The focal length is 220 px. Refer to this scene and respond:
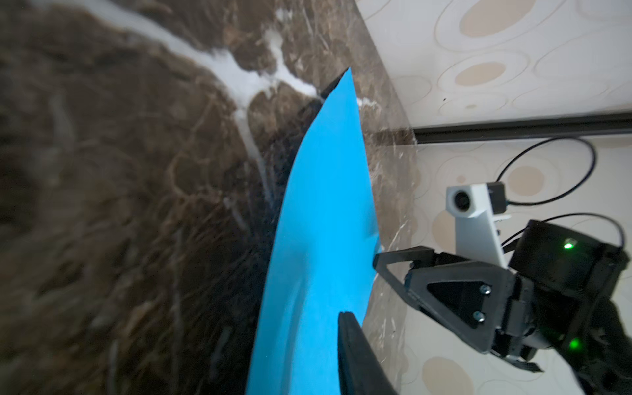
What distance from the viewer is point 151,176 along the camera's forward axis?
2.10 inches

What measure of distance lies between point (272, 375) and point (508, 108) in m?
0.542

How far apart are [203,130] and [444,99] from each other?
44.0 cm

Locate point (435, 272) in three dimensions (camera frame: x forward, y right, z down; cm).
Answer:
(17.5, 9.7, 5.5)

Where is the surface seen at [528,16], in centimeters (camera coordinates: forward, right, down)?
(21.7, 21.2, -16.7)

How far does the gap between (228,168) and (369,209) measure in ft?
0.511

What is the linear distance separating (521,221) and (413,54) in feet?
1.369

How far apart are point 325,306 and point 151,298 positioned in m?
0.104

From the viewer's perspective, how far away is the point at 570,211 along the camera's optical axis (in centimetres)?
42.6

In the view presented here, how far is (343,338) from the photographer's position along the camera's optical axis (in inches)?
3.09

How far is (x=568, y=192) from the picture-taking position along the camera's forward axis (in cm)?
42.3

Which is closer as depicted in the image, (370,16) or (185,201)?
(185,201)

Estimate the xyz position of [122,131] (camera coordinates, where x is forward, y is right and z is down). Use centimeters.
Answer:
(4.8, -4.1, -1.3)

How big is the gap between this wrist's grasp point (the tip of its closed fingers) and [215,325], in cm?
4.1

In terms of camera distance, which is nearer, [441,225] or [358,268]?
[358,268]

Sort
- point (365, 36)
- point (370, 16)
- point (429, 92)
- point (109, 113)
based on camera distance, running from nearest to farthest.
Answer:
1. point (109, 113)
2. point (365, 36)
3. point (370, 16)
4. point (429, 92)

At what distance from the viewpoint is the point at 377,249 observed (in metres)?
0.237

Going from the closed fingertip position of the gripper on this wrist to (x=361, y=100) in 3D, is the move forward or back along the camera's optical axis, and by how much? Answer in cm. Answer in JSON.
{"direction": "forward", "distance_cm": 8.0}

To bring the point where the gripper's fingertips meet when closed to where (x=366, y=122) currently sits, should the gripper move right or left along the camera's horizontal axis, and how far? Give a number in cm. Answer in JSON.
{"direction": "right", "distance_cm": 4.5}

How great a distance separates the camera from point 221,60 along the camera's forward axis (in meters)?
0.067

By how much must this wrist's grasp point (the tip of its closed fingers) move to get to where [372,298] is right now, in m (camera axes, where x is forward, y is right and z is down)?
(0.143, 0.064, 0.051)

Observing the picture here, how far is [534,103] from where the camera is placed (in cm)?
38.0

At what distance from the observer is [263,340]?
0.090 metres

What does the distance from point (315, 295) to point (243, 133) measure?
0.300 ft

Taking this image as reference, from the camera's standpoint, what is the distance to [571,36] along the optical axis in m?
0.237

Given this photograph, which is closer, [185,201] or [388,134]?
[185,201]

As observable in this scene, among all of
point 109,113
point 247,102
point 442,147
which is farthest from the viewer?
point 442,147
